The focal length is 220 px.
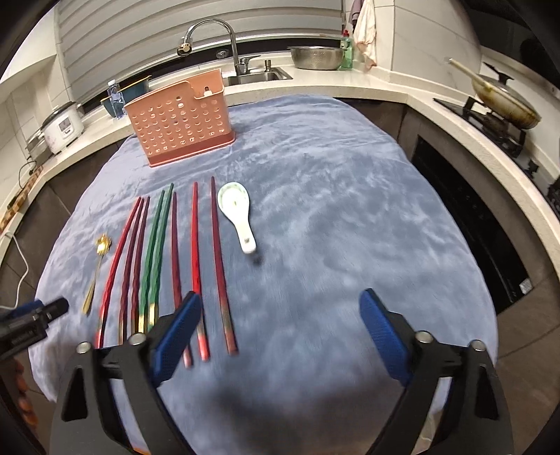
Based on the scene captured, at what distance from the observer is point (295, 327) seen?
0.549ft

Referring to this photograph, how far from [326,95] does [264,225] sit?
0.525 metres

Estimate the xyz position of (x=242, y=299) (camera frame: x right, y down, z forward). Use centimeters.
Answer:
(-3.5, 5.7, 18.6)

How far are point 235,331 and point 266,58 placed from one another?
1178mm

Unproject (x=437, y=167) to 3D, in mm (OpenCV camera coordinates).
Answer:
(489, -212, 525)

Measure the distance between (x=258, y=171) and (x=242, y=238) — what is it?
13.3 cm

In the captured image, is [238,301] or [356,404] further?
[238,301]

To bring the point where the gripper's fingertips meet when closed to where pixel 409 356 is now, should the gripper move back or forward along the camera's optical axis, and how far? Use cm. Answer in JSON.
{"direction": "back", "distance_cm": 7.0}

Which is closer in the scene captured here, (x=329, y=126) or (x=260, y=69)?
(x=329, y=126)

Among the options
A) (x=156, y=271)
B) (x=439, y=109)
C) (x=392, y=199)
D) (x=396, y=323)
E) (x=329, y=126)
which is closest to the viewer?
(x=396, y=323)

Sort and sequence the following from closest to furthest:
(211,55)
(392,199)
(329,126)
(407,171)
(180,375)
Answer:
1. (180,375)
2. (392,199)
3. (407,171)
4. (329,126)
5. (211,55)

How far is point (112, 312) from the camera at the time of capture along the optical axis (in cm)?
17.8

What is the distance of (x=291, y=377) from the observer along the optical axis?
0.463 ft

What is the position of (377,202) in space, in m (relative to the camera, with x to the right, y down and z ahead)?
(0.116, -0.040, 0.243)

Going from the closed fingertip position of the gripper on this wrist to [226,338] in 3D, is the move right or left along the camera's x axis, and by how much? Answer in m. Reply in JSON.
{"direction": "left", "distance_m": 0.047}

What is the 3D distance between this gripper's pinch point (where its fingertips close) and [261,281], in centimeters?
6.9

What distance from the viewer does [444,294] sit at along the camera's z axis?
16.4 centimetres

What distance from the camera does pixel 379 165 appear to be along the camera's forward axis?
28.7 centimetres

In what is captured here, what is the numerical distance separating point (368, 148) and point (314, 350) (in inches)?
12.12

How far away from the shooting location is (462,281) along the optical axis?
0.551 feet

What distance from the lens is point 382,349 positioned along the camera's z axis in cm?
7.8

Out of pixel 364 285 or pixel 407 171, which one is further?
pixel 407 171

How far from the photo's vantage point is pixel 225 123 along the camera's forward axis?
1.139 ft

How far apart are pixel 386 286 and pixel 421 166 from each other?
2.108ft

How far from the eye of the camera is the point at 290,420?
0.118m

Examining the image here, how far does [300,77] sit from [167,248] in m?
0.710

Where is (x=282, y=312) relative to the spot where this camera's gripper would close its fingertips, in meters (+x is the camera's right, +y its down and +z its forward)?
(0.000, 0.028, 0.047)
